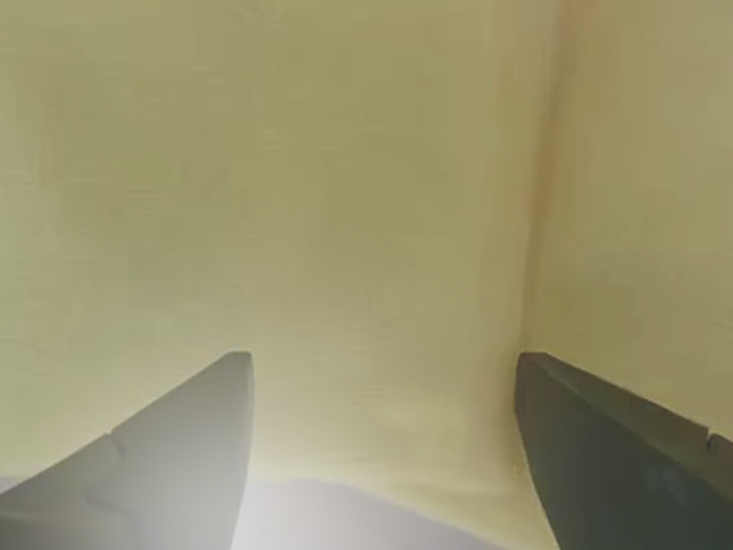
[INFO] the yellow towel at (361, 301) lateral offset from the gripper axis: Left by 0.3 cm.
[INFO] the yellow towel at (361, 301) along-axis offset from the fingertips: 1.7 cm.
